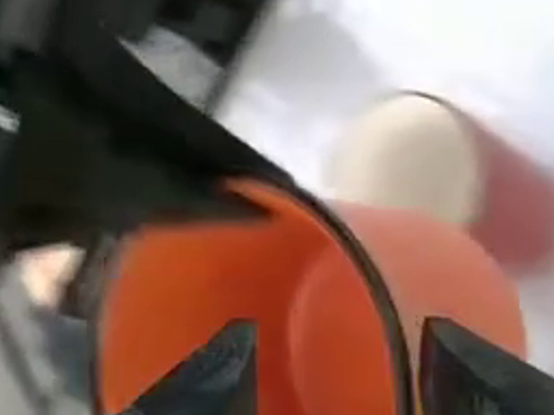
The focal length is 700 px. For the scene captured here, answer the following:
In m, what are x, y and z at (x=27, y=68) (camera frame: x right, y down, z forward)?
(-0.056, -0.031, 0.160)

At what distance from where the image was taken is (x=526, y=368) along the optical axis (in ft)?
0.277

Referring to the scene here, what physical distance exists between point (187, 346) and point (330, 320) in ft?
0.156

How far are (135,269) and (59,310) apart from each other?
1.807 ft

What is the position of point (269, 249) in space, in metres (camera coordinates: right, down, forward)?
(-0.002, 0.014, 0.224)

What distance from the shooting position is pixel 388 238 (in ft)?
0.570

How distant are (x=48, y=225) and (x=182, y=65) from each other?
20.06 inches

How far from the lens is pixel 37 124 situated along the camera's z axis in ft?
0.490

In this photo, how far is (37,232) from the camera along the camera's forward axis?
175 millimetres

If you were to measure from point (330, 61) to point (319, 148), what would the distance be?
7.1 centimetres

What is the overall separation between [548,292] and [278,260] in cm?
24.1

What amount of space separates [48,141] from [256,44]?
19.35 inches

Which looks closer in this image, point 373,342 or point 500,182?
point 373,342

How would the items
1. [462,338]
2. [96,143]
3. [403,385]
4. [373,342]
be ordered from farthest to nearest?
1. [373,342]
2. [96,143]
3. [403,385]
4. [462,338]

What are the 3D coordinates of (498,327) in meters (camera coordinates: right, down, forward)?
(0.062, 0.034, 0.194)

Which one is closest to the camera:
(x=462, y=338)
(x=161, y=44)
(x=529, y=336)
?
(x=462, y=338)

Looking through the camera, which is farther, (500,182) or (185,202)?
(500,182)

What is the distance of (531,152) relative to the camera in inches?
16.97

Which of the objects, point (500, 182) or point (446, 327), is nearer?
point (446, 327)

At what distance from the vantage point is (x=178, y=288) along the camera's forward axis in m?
0.222

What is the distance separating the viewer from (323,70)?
563 millimetres

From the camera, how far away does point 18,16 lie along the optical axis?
0.158 metres

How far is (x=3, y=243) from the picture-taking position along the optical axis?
0.543ft
